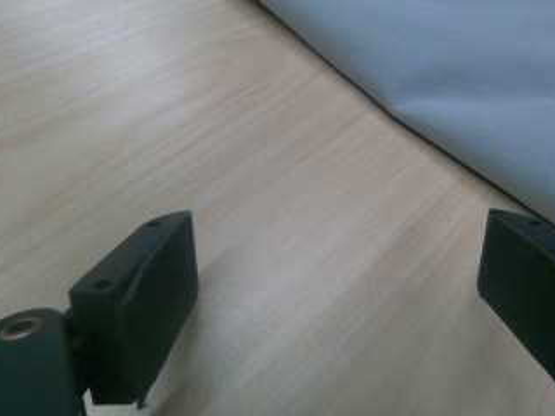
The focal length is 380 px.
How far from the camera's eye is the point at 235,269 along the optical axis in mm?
114

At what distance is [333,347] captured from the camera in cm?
10.3

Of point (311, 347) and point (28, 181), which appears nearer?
point (311, 347)

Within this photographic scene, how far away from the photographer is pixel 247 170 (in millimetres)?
134

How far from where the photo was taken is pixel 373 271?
11.5 cm

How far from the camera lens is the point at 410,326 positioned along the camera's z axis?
10.6cm

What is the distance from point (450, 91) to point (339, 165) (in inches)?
2.26

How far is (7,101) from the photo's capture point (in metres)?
0.15

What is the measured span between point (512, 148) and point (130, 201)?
0.431ft

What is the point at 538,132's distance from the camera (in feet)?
0.41

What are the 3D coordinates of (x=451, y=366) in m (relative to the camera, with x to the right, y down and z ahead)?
(0.048, 0.044, 0.101)

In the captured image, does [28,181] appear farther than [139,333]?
Yes

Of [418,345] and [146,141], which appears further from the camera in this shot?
[146,141]

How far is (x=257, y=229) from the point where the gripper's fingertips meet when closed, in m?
0.03

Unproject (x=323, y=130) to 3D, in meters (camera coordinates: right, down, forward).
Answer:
(0.018, -0.030, 0.147)

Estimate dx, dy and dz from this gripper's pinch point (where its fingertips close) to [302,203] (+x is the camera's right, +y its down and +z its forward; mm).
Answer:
(-8, -9, 15)

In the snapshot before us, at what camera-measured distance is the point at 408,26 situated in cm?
15.9

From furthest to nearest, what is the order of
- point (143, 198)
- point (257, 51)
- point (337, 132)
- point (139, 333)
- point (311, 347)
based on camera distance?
1. point (257, 51)
2. point (337, 132)
3. point (143, 198)
4. point (311, 347)
5. point (139, 333)

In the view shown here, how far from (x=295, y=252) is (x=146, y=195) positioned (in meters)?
0.05

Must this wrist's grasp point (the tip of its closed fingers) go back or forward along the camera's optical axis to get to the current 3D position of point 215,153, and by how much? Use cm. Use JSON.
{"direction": "forward", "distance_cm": 2.5}

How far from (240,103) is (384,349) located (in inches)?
4.15

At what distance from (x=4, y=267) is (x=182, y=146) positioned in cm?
6.5

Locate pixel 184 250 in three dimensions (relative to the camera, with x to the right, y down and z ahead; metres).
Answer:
(-0.021, 0.010, 0.088)

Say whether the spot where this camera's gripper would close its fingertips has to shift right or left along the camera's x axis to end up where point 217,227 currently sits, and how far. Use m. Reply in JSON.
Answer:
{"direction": "left", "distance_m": 0.036}

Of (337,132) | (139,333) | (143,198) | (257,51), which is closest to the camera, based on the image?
(139,333)

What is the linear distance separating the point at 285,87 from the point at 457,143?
2.86 inches

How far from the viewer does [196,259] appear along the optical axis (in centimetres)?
11.6
